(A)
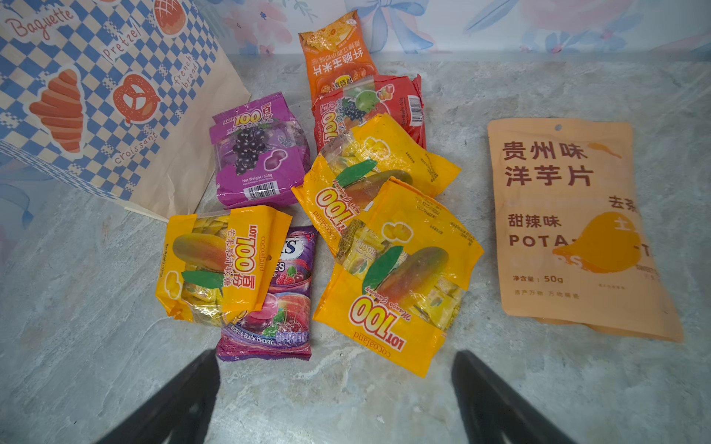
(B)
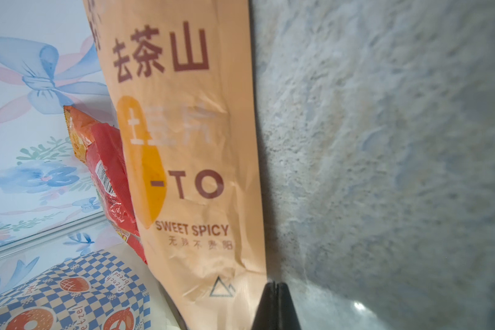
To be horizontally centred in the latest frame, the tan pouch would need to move right.
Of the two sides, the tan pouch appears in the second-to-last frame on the right.
